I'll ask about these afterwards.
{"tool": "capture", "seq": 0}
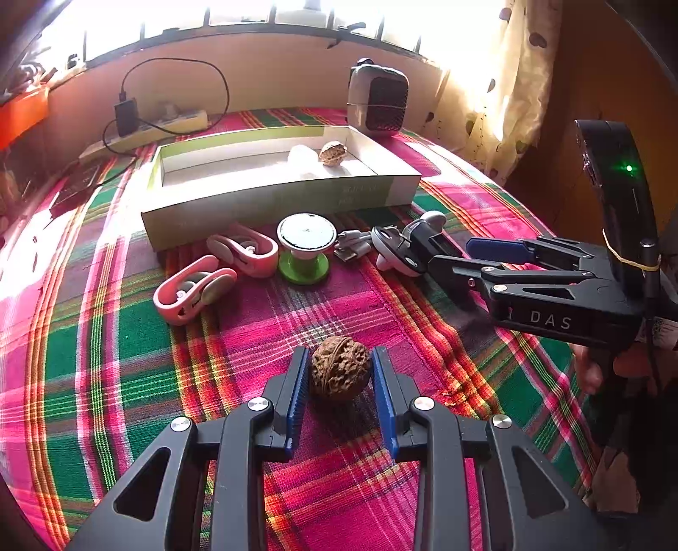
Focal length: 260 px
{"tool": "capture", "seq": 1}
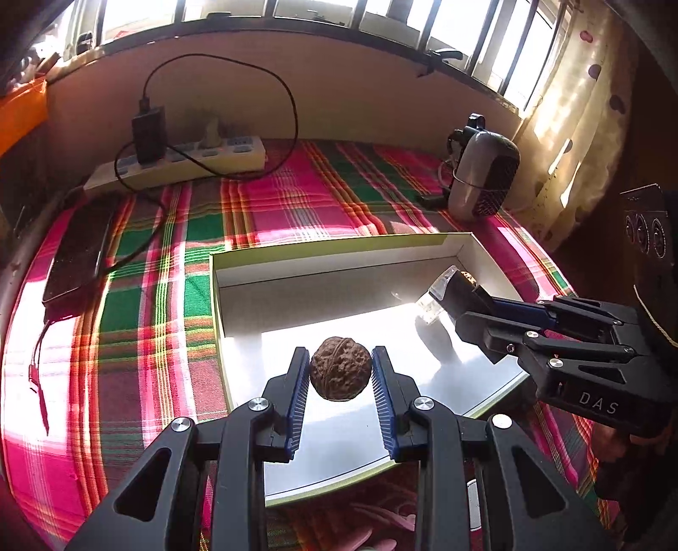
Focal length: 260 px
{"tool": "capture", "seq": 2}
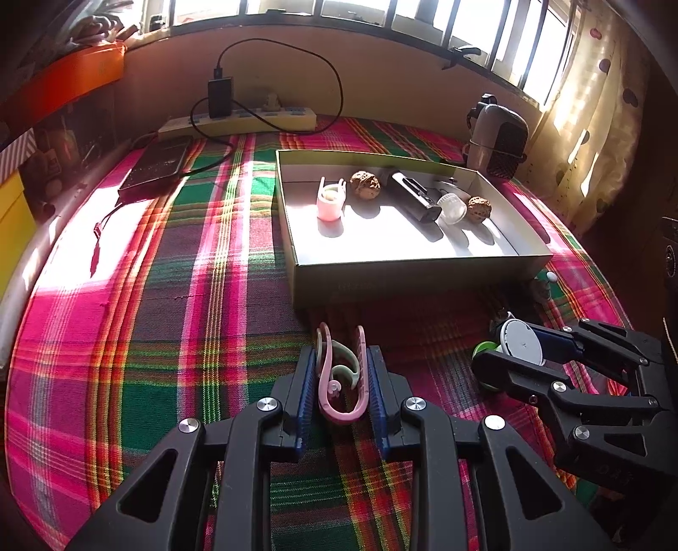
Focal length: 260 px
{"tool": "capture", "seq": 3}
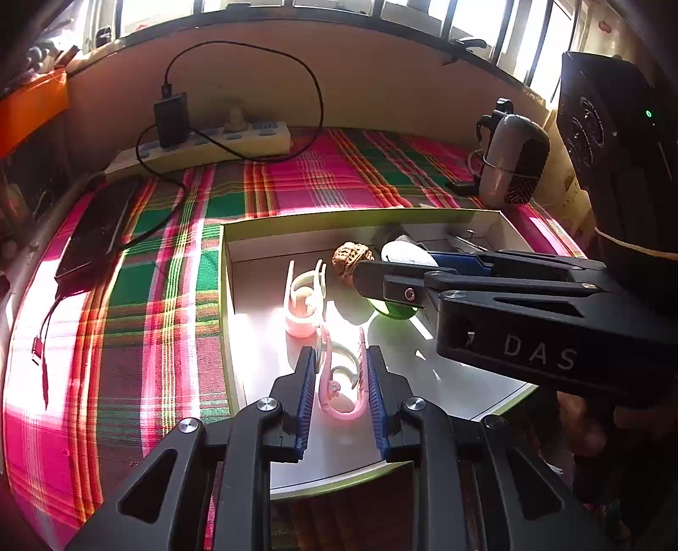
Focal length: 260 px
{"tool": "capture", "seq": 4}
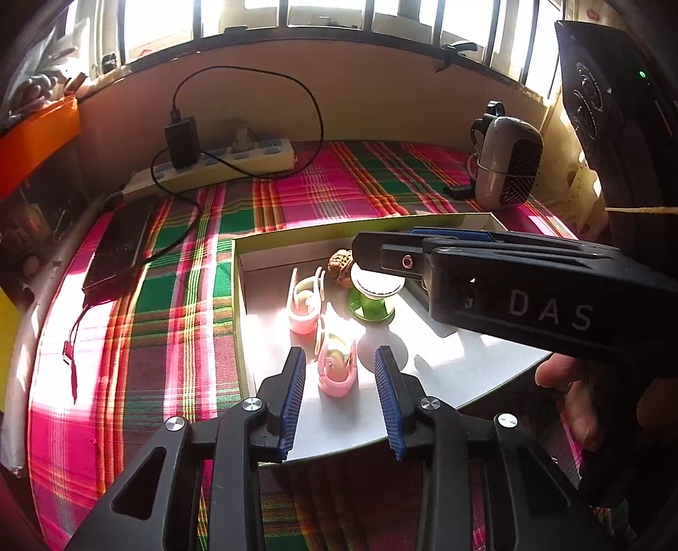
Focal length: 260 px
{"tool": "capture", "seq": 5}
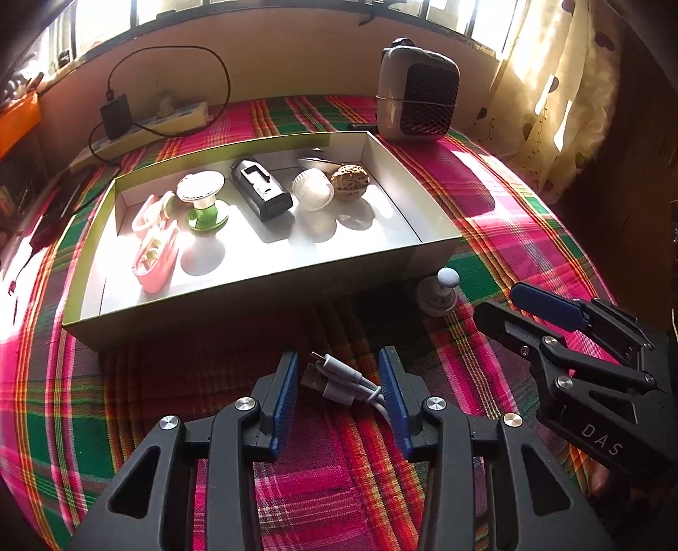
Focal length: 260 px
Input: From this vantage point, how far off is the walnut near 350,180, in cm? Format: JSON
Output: {"estimate_cm": 18.3}
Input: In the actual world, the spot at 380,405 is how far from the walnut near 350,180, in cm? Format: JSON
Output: {"estimate_cm": 15.3}
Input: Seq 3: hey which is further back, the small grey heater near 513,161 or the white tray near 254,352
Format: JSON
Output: {"estimate": "small grey heater"}
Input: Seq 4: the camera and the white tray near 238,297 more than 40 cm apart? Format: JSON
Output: {"estimate": false}
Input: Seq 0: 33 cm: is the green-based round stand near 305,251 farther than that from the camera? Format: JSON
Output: {"estimate": false}
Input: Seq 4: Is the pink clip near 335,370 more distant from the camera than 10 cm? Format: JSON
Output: {"estimate": true}
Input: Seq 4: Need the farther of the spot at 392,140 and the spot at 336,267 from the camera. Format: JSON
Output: {"estimate": "spot at 392,140"}
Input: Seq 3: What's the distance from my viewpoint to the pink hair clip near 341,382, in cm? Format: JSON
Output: {"estimate_cm": 12.6}
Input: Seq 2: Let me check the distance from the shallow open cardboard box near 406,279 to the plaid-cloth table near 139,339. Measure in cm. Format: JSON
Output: {"estimate_cm": 16.7}
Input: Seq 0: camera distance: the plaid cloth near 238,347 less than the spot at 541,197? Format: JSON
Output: {"estimate": true}
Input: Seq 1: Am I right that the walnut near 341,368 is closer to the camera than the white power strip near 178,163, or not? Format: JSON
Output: {"estimate": true}
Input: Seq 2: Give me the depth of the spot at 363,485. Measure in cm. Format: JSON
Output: {"estimate_cm": 9.6}
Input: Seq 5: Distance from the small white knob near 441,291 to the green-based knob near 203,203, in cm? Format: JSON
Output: {"estimate_cm": 16.4}
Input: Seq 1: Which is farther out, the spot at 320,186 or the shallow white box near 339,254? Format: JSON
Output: {"estimate": "spot at 320,186"}
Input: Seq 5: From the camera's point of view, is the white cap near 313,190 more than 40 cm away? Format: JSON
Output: {"estimate": false}
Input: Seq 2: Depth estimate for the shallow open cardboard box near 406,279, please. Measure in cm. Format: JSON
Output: {"estimate_cm": 15.3}
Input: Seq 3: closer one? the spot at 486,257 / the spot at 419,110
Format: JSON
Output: {"estimate": "spot at 486,257"}
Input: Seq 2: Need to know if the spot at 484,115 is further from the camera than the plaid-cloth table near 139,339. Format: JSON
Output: {"estimate": true}
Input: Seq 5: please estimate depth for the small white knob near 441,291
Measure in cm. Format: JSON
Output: {"estimate_cm": 14.1}
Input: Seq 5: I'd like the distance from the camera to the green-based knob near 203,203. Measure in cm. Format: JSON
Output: {"estimate_cm": 15.8}
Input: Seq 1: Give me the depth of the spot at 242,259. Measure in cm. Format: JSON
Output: {"estimate_cm": 16.7}
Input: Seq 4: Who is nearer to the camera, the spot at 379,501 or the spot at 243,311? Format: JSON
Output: {"estimate": "spot at 379,501"}
